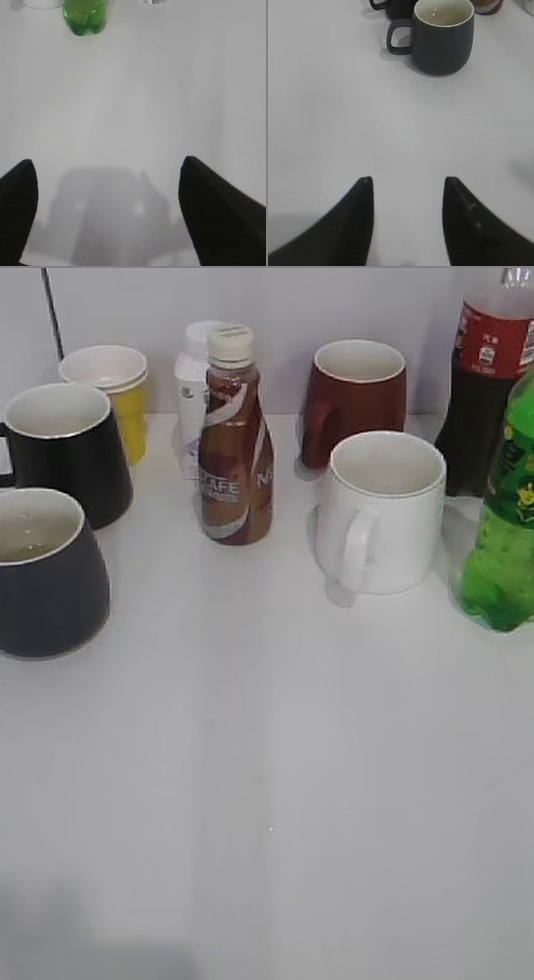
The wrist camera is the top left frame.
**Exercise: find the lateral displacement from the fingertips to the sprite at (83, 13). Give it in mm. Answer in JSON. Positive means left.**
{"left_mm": 29}

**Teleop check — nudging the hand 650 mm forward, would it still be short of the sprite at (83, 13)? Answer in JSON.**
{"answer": false}

